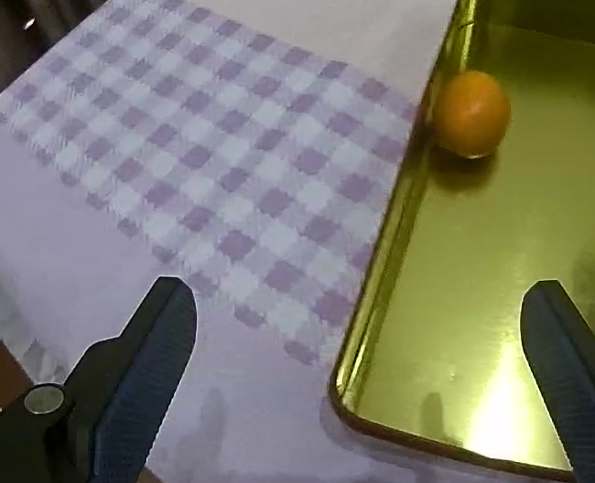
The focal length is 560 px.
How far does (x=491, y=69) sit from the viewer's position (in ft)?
0.903

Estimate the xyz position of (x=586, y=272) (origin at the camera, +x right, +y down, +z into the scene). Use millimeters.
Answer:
(123, 17, 220)

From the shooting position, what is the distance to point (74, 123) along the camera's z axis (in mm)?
299

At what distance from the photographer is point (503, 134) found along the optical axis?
240 millimetres

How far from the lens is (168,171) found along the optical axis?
27.5 cm

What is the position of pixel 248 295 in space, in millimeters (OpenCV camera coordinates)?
(-21, 23, 240)

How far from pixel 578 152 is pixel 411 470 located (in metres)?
0.167

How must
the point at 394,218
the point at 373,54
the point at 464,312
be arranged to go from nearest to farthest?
the point at 394,218 → the point at 464,312 → the point at 373,54

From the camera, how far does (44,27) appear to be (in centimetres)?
100.5

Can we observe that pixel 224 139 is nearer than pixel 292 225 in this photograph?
No

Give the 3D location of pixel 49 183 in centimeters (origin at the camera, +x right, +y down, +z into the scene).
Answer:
(-13.4, -2.6, 28.2)

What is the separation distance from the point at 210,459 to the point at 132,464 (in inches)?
5.46

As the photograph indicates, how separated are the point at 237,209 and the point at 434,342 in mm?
107

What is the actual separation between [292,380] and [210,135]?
5.15 inches

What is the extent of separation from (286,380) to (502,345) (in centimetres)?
8.7

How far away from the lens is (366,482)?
201 millimetres

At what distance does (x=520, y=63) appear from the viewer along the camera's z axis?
0.901 ft

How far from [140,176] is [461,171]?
0.157m

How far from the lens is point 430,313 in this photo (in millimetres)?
224

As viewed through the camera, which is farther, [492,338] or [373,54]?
[373,54]

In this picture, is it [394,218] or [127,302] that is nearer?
[394,218]

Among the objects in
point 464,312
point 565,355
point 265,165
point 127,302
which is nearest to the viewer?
point 565,355

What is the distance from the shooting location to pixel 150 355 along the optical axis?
0.096 m
